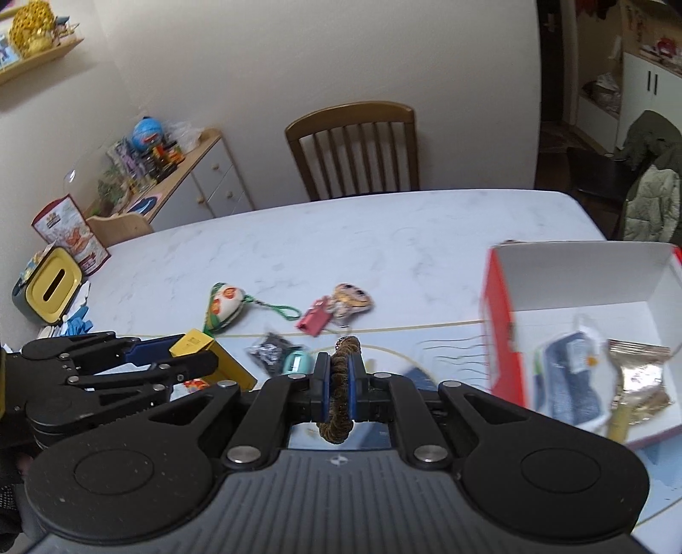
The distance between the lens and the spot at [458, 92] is 94.8cm.
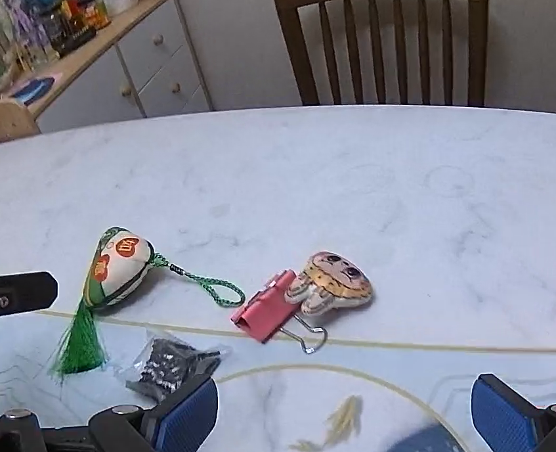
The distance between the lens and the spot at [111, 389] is 34.1cm.
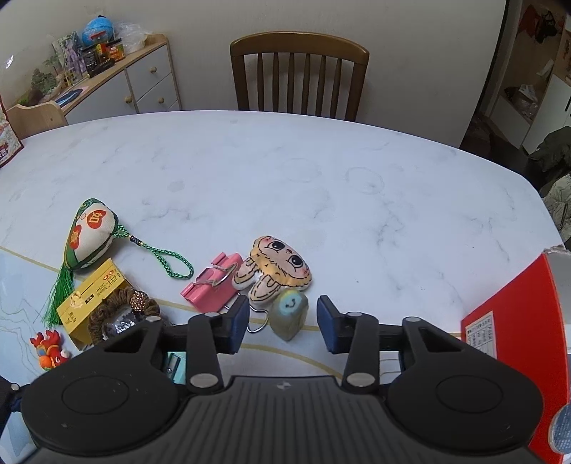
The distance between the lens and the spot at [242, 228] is 24.5cm.
